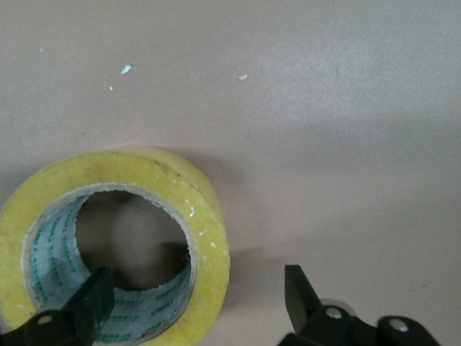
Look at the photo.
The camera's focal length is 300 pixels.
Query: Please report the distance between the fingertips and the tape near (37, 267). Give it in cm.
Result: About 7.9 cm from the tape near (37, 267).
